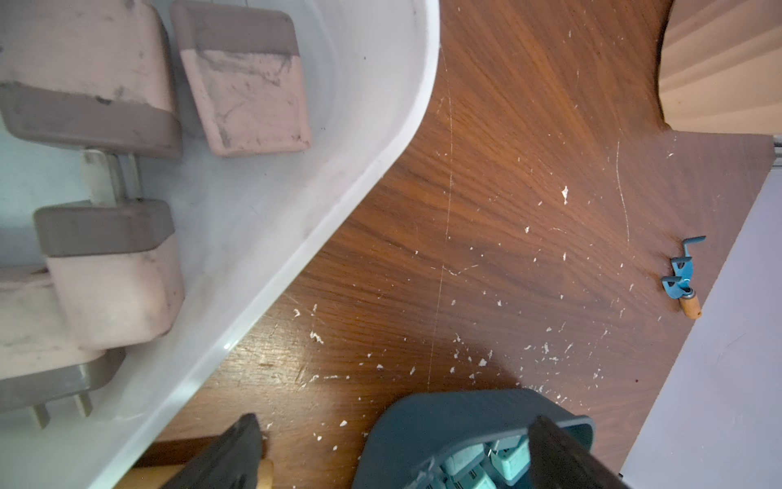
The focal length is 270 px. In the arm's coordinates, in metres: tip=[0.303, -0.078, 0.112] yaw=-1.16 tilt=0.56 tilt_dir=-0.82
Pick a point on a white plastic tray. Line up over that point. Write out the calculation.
White plastic tray: at (259, 211)
Where the gripper would land: (316, 307)
Offset right in the image ~ -0.025 m
Offset up in the image ~ 0.058 m
Image right, in the arm's axes = (cos(yaw), sin(yaw)) = (cos(-1.16), sin(-1.16)) = (0.399, -0.917)
Image up, in the arm's axes = (-sin(yaw), cos(yaw)) = (0.917, 0.399)
Move = offset right * image right + offset up * image up = -0.025 * (0.399, -0.917) + 0.058 * (0.917, 0.399) = (0.043, 0.046) m
New position = tip + move = (0.303, -0.078) + (0.043, 0.046) = (0.346, -0.032) m
Distance to move = sqrt(0.043**2 + 0.046**2) = 0.063 m
Lined up to begin with (within 0.02 m)? 0.063 >= 0.02, so no
